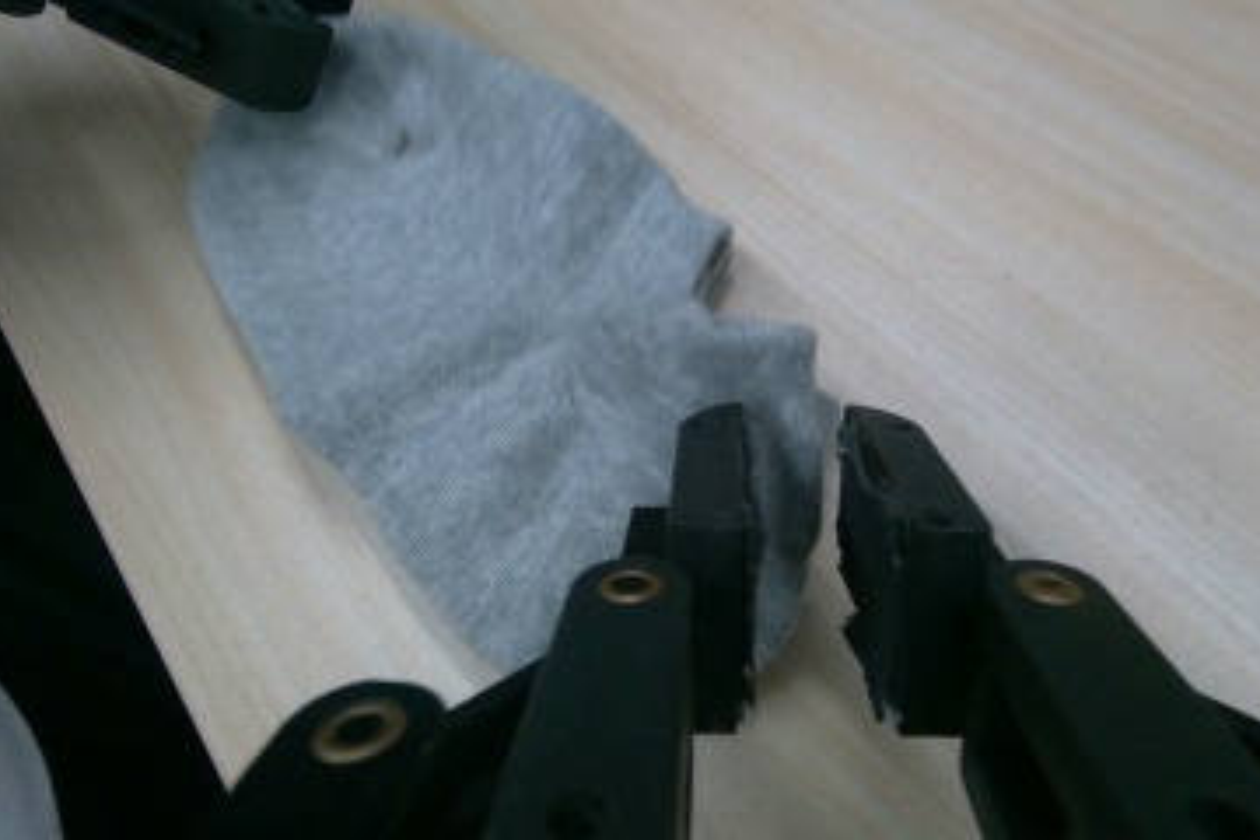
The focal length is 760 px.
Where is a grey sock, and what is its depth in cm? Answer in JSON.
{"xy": [467, 260], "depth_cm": 15.6}
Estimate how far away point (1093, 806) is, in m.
0.05
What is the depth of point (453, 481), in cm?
12.6
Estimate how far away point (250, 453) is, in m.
0.15
